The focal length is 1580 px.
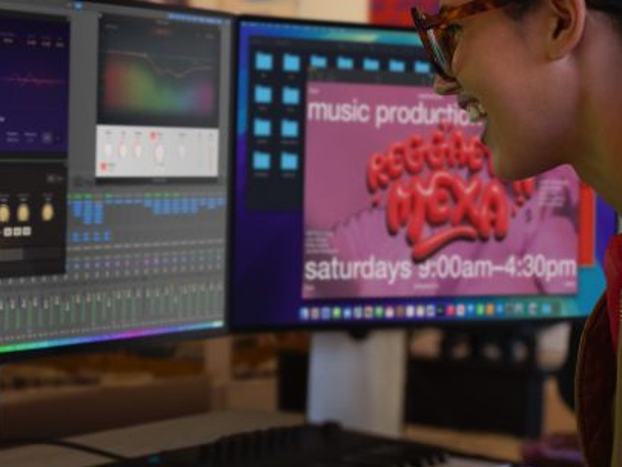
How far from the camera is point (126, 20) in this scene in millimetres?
1745

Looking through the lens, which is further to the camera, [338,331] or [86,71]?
[338,331]

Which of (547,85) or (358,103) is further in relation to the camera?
(358,103)

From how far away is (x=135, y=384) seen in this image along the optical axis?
2.30 m

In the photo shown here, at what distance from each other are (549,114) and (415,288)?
0.85m

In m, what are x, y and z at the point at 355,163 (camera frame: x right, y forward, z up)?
(0.05, 1.97, 0.09)

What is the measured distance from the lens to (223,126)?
1865 millimetres

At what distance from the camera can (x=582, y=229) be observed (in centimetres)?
210

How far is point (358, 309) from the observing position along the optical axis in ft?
6.49

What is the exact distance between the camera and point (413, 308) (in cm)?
202

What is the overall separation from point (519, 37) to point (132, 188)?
2.25ft

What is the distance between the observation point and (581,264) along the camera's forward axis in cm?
211

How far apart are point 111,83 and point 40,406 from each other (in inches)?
24.4

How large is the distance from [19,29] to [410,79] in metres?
0.57

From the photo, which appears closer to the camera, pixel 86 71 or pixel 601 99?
pixel 601 99

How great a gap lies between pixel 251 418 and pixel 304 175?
42 cm

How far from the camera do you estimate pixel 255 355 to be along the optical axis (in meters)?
2.81

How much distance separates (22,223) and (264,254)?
0.37m

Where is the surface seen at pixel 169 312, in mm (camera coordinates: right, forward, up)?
(-163, 1816, -91)

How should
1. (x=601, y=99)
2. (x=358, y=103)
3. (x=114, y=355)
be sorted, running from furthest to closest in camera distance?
(x=114, y=355) > (x=358, y=103) > (x=601, y=99)

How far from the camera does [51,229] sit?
5.47ft

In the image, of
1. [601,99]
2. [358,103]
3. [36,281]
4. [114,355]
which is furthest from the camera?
[114,355]

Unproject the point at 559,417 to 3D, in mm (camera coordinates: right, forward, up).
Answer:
(910, 5873, -676)
